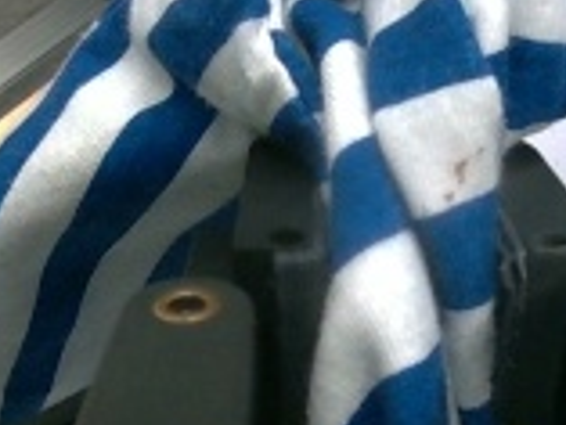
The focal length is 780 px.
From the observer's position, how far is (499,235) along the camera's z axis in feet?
0.290

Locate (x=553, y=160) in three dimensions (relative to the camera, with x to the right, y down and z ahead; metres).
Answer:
(0.177, -0.034, 0.502)

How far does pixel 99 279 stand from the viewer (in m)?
0.114

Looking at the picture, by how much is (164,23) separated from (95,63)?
0.040ft

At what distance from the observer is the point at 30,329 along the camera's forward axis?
0.114 metres

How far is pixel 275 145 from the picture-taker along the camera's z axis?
101 millimetres

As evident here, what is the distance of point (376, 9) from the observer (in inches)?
3.90

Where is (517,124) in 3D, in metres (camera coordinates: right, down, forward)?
(0.030, -0.011, 0.099)

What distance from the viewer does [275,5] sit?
0.331ft

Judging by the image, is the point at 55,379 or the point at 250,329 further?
the point at 55,379

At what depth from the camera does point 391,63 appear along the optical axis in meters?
0.094

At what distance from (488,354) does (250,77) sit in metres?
0.044

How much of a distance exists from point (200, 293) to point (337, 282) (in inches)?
0.57

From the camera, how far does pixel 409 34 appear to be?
0.094 metres

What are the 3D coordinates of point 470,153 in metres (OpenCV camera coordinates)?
(0.021, -0.007, 0.087)

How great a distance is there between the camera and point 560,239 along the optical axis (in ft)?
0.278

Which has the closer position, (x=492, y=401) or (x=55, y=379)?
(x=492, y=401)

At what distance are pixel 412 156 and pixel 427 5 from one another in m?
0.019

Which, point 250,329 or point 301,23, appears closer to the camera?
point 250,329

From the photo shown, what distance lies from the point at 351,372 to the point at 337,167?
0.080 feet
